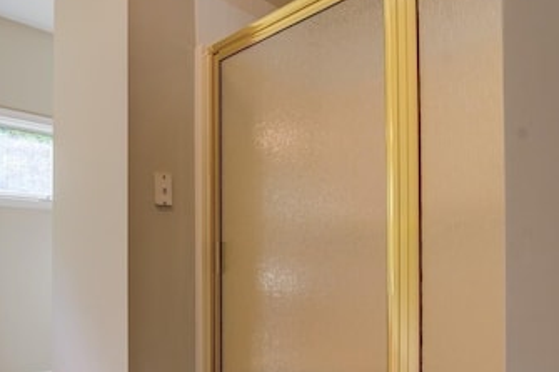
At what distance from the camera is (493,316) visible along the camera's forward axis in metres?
1.06

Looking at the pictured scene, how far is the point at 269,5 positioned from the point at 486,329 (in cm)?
176

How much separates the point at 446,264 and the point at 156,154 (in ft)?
3.43

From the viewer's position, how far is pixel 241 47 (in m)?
1.72

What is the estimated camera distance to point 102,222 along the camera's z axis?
155cm

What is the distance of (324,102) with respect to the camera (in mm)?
1466

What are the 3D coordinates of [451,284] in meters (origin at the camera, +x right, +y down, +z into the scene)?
(0.42, 0.26, 1.14)

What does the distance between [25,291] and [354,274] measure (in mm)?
2414

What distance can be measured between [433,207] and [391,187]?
124 mm

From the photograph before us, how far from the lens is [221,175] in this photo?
1.71 metres

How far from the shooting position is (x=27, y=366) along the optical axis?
2.47 m

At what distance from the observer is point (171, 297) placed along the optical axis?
1537mm

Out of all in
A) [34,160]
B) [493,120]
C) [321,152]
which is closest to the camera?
[493,120]

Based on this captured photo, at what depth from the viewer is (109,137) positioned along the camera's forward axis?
1.58 metres

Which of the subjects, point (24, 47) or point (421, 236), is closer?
point (421, 236)

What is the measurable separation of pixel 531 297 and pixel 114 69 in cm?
154

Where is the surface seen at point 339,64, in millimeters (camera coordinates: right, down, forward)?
(166, -369, 1451)

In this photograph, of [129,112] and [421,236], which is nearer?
[421,236]

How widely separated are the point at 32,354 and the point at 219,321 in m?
1.85

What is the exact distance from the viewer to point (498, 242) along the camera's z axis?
1.08 metres

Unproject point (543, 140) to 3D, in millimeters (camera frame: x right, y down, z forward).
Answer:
(286, -42, 550)

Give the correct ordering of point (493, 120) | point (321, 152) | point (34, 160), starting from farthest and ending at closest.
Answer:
1. point (34, 160)
2. point (321, 152)
3. point (493, 120)

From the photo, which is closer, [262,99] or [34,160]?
[262,99]
